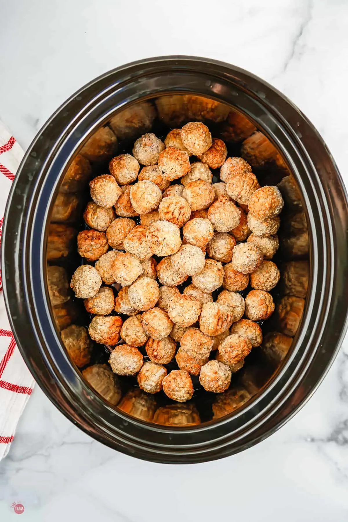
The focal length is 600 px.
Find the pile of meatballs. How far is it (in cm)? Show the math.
Position in the image: (177, 257)
Endpoints: (172, 399), (187, 123)
Size in pixels = √((187 - 172)² + (399 - 123)²) = 276 px
Actual size ≈ 23.5 cm
Distance from the camera = focal length · actual size / size in pixels = 600 · 23.5 / 276 = 51.1 cm
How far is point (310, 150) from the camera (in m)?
0.442
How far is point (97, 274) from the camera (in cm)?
51.0
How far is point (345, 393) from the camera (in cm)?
55.5
